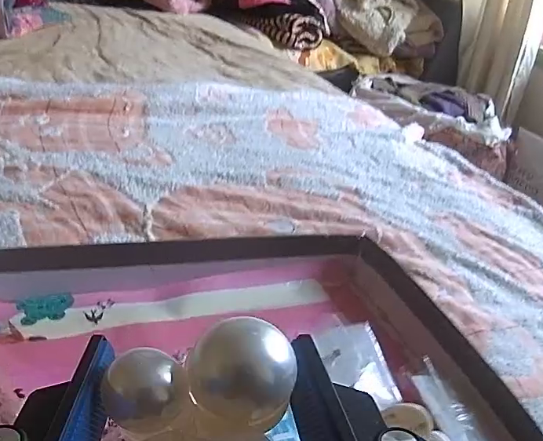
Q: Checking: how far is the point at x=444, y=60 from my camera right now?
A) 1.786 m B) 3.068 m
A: A)
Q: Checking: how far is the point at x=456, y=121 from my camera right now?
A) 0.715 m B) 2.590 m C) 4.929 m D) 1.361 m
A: D)
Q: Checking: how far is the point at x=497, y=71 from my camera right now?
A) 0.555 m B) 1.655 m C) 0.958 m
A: B)
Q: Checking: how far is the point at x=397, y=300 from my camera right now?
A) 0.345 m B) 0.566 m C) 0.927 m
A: A)
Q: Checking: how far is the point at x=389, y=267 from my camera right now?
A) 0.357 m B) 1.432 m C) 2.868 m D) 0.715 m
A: A)
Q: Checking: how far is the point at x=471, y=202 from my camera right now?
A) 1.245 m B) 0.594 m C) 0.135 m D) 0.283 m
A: B)
